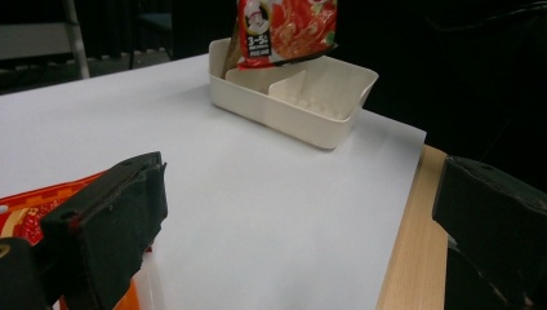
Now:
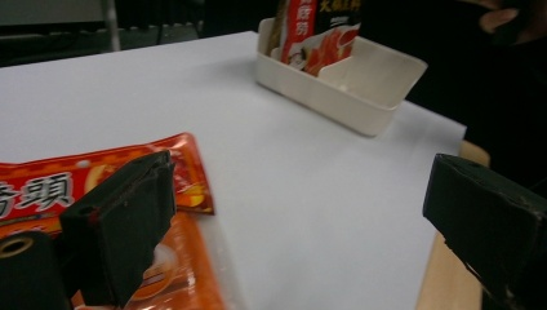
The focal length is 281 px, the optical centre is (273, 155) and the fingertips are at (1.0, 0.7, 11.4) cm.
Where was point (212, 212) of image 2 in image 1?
[149, 248]
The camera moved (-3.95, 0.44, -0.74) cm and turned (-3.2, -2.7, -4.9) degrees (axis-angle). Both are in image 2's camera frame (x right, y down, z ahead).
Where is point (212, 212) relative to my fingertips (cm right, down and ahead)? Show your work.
Match in image 1: (149, 248)
Lens distortion: small
With the camera's turn undone = (149, 248) rotated by (3.2, 2.7, 4.9) degrees = (160, 219)
Shift in x = 160 - 212 = -52 px
Pixels from centre = 160 - 273 = -113 px
Depth = (focal length × move right - pixels from centre × move ahead) / shift = (281 × (-3.95) - (-113) × (-0.74)) / (-52) = (-1109.95 - 83.62) / (-52) = -1193.57 / (-52) = 23.0 cm
Right of the camera = (x - centre x) × depth / focal length = (212 - 273) × 23.0 / 281 = -5.0 cm
Down from the camera = (y - centre y) × depth / focal length = (212 - 155) × 23.0 / 281 = 4.7 cm
From the fingertips = (right, down, depth) - fingertips = (-5.0, 4.7, 23.0) - (1.0, 0.7, 11.4) = (-6.0, 4.0, 11.6) cm
Between the fingers? no
